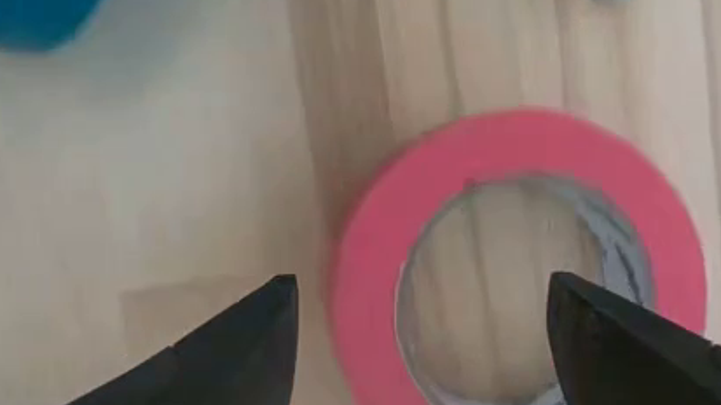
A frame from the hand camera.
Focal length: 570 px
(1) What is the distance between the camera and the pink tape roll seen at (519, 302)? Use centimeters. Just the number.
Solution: 19.2
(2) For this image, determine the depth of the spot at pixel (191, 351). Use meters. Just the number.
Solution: 0.072
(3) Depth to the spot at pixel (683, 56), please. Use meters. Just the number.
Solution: 0.197
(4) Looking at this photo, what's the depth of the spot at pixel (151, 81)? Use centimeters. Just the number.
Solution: 17.5
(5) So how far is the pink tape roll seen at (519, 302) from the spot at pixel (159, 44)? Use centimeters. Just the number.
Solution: 14.4
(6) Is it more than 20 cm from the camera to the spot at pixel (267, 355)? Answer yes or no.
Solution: No
